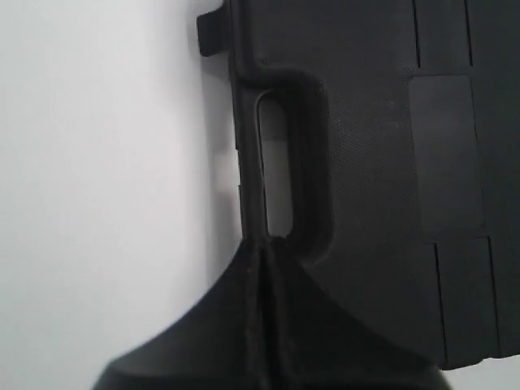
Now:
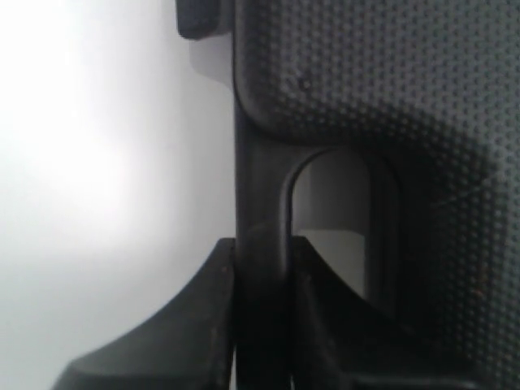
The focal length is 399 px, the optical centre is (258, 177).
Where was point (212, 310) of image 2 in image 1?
on the gripper
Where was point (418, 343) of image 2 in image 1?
on the gripper
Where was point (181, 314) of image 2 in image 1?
on the gripper
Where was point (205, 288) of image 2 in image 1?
on the gripper
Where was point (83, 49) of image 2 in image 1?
out of view
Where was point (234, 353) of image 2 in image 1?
on the gripper
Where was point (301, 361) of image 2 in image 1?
on the gripper
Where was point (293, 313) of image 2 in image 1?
on the gripper
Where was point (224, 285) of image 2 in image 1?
on the gripper
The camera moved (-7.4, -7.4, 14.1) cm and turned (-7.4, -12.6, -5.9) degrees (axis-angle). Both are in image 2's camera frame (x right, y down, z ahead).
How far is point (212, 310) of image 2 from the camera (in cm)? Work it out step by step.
Same point in image 1: it moves with the camera, so can't triangulate
Depth ≈ 7.8 cm
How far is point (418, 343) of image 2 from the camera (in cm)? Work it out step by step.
Same point in image 1: it moves with the camera, so can't triangulate
Depth ≈ 6.2 cm
